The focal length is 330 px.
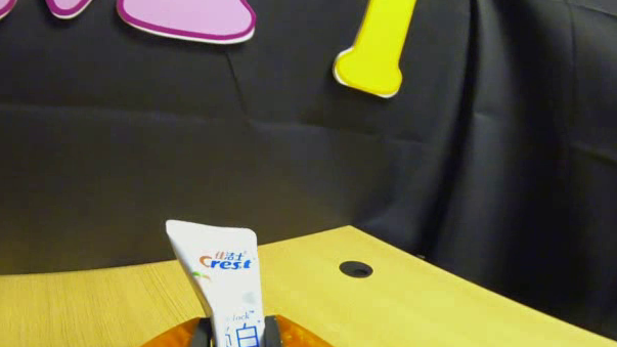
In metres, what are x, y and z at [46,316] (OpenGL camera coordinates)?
(-0.248, -0.165, -0.215)

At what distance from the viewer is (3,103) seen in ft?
0.59

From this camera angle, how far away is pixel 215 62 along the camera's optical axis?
30.4 cm

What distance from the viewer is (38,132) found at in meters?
0.21

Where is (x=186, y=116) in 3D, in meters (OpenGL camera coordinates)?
(-0.120, 0.066, -0.307)

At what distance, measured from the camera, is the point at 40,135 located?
0.708 feet

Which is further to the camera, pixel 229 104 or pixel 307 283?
pixel 307 283

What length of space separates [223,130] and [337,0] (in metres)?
0.25

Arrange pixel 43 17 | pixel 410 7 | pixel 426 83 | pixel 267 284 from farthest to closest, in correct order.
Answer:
pixel 426 83 > pixel 410 7 > pixel 267 284 > pixel 43 17

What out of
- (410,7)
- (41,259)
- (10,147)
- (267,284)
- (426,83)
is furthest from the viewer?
(426,83)

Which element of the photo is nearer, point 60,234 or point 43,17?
point 43,17

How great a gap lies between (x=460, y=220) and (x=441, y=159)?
0.20 m

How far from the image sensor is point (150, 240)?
34.3 cm

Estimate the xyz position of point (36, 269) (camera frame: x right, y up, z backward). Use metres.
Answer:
(-0.296, -0.126, -0.256)

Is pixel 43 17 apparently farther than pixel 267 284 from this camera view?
No

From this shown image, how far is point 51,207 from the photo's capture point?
9.70 inches

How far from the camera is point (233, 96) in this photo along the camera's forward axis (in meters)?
0.33

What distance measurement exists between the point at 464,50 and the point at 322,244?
600mm

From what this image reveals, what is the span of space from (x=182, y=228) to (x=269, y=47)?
0.28 meters

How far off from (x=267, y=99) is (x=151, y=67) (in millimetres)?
139

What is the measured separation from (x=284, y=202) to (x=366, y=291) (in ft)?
0.60

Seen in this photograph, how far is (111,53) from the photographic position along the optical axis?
0.760 feet

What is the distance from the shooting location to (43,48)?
18.7 centimetres
